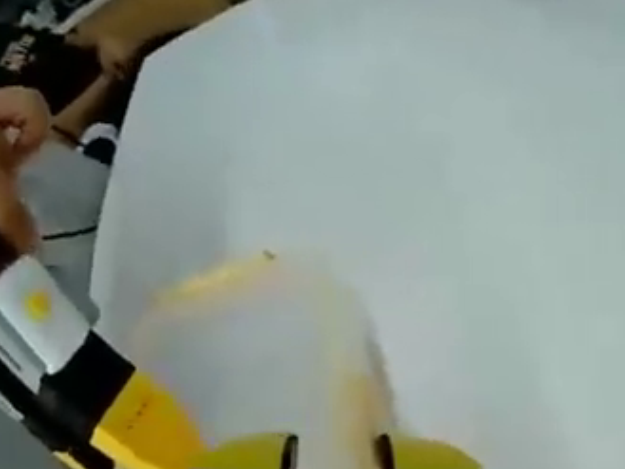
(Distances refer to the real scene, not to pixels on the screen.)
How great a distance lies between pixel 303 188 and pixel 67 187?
27.6 cm

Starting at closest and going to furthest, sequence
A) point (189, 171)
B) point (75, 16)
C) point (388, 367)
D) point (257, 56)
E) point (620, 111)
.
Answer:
point (388, 367)
point (620, 111)
point (189, 171)
point (257, 56)
point (75, 16)

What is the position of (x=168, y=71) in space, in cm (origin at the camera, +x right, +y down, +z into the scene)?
(-20.5, -23.3, 51.2)

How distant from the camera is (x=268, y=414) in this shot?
208 mm

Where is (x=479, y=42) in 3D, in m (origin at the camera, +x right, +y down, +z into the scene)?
(0.148, -0.176, 0.312)

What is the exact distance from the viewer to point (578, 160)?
0.716 ft

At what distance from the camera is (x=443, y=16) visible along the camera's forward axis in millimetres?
352

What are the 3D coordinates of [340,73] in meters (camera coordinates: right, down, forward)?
(0.025, -0.149, 0.350)

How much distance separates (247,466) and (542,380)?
156mm

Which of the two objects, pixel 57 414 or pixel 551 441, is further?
pixel 551 441

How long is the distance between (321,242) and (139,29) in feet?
7.012

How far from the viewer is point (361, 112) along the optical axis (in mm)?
310

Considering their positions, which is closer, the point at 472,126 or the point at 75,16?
the point at 472,126

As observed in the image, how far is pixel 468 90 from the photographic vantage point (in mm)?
283

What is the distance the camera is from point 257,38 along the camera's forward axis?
0.456 m

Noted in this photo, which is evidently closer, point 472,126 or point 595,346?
point 595,346

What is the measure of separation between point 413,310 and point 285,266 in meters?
0.087

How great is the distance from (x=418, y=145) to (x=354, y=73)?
116 mm

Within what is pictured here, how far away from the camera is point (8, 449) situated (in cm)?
21.2

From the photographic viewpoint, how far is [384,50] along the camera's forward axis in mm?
348

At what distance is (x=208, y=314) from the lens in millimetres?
261

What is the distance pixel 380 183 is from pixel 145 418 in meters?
0.214

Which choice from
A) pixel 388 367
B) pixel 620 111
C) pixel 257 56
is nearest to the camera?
pixel 388 367
